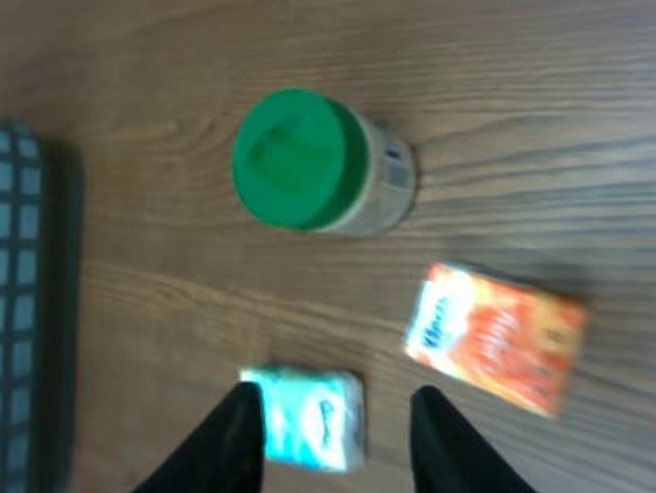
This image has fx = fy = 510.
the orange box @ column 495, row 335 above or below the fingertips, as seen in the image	above
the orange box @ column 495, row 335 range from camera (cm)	23.8
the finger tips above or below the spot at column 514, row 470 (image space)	above
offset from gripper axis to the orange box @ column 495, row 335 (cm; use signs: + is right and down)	(7.1, 7.6)
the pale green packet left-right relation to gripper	left
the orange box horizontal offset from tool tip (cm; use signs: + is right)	7.1
